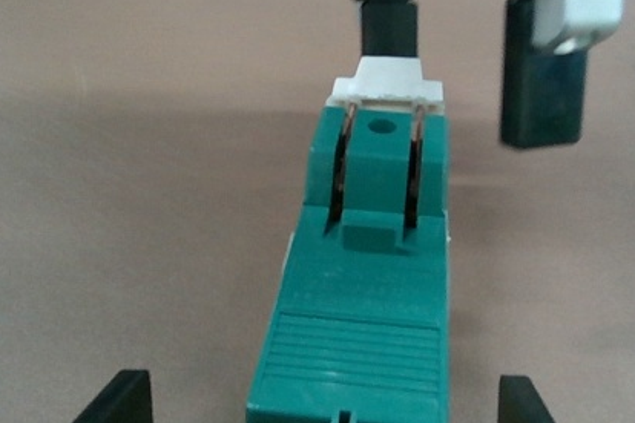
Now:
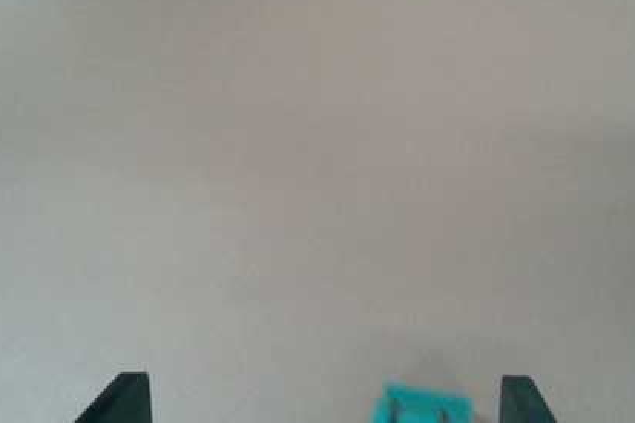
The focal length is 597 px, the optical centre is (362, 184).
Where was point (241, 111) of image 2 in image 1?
[140, 2]
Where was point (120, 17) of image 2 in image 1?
out of view
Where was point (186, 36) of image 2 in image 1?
out of view
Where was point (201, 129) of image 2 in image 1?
[90, 11]
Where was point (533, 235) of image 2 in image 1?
[477, 78]
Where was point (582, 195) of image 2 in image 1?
hidden
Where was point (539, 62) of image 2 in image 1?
out of view
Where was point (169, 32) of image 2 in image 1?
out of view
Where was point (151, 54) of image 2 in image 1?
out of view
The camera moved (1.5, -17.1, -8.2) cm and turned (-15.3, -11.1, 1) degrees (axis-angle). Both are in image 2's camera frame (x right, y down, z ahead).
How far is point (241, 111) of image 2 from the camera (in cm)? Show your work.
Match in image 1: (140, 2)
Lens distortion: small
Corrected for the turn = (140, 2) rotated by (15.3, 11.1, -1) degrees = (241, -173)
Shift in y = -173 - 111 = -284 px
Pixels from centre = -173 - 184 = -357 px
Depth = (focal length · move down - pixels from centre · move ahead) / shift = (597 · (-17.1) - (-357) · (-8.2)) / (-284) = (-10208.7 - 2927.4) / (-284) = -13136.1 / (-284) = 46.3 cm
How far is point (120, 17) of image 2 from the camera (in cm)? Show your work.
Match in image 1: out of view, so can't triangulate
Depth by eye ≈ 56.2 cm
